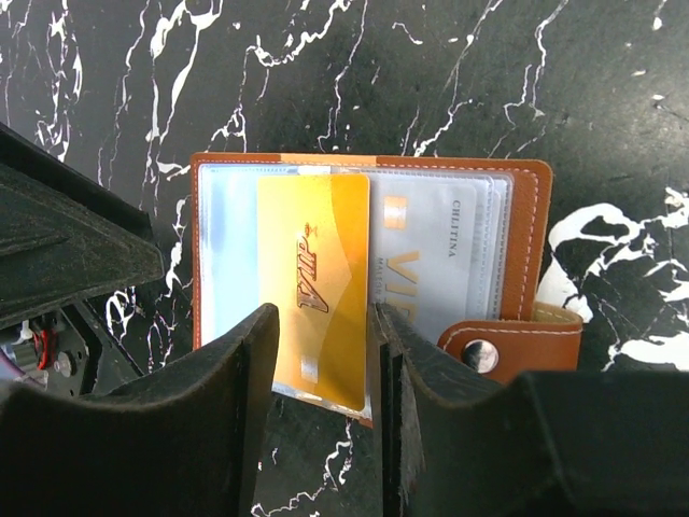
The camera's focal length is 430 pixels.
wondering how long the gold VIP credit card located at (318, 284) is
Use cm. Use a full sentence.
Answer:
At its longest, the gold VIP credit card located at (318, 284) measures roughly 8.9 cm.
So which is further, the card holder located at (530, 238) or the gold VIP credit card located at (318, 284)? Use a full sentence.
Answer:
Ranking the card holder located at (530, 238) and the gold VIP credit card located at (318, 284) by depth, the farther comes out as the gold VIP credit card.
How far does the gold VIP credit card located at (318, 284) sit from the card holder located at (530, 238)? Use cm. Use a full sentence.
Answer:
distance from the card holder located at (530, 238) to the gold VIP credit card located at (318, 284) is roughly 7.5 cm
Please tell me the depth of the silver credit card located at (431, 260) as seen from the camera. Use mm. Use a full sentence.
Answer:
The z-distance from the camera to the silver credit card located at (431, 260) is 134 mm.
